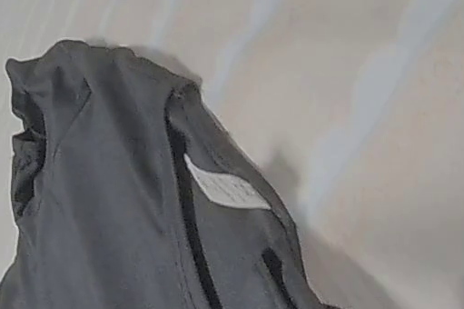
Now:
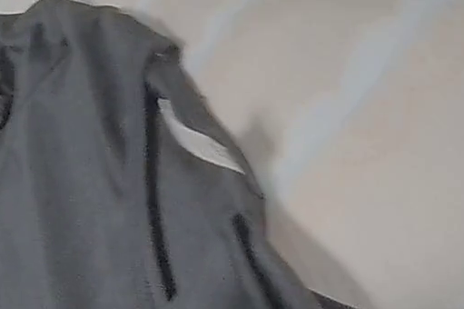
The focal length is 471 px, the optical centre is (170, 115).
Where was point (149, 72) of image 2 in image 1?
[170, 113]
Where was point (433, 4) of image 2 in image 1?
[430, 25]
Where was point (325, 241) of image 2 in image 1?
[356, 264]
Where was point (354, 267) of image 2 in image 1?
[385, 287]
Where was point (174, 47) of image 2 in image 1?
[191, 85]
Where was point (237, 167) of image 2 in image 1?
[263, 203]
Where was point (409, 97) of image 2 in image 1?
[418, 121]
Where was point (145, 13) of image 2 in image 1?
[158, 50]
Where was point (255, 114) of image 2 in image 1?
[276, 146]
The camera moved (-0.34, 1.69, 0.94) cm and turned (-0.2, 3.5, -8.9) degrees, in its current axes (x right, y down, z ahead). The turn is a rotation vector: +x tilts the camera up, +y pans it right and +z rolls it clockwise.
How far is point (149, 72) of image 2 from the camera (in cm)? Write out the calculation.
In image 1: (170, 113)
Lens distortion: small
With the camera's turn undone = (170, 113) rotated by (0.2, -3.5, 8.9) degrees = (142, 109)
Shift in y = 109 - 72 = 37 px
Pixels from centre = 109 - 115 = -6 px
Depth = (focal length × move down - pixels from centre × move ahead) / shift = (471 × 1.69 - (-6) × 0.94) / 37 = (795.99 - (-5.64)) / 37 = 801.63 / 37 = 21.7 cm
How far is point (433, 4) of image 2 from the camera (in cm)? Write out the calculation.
In image 1: (430, 25)
Lens distortion: too large to triangulate
Depth ≈ 12.6 cm
